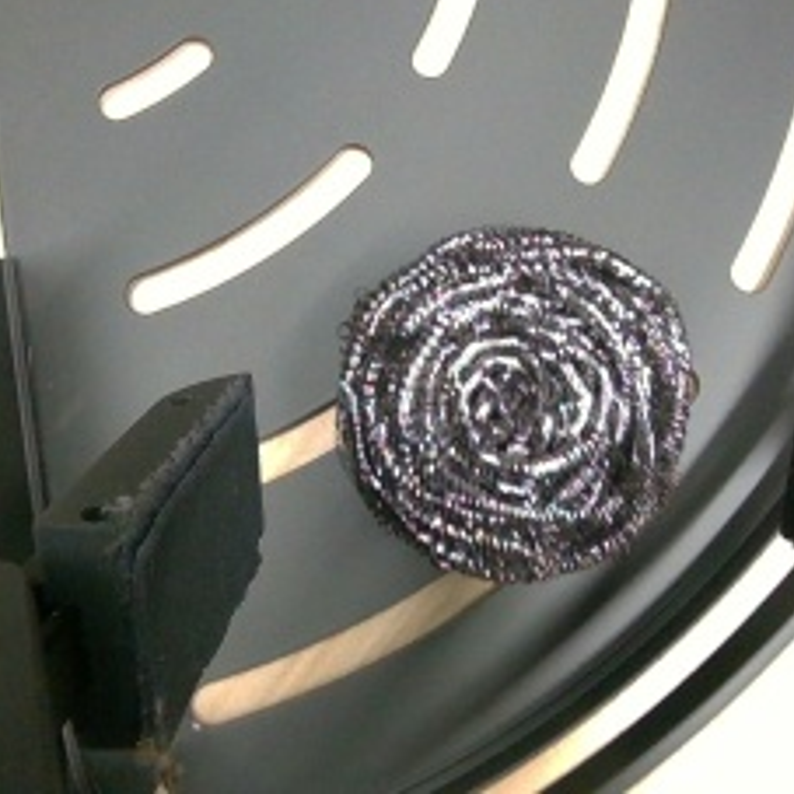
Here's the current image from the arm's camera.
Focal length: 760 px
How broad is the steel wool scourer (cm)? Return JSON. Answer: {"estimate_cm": 5.4}
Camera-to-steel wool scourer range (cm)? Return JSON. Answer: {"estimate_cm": 11.3}
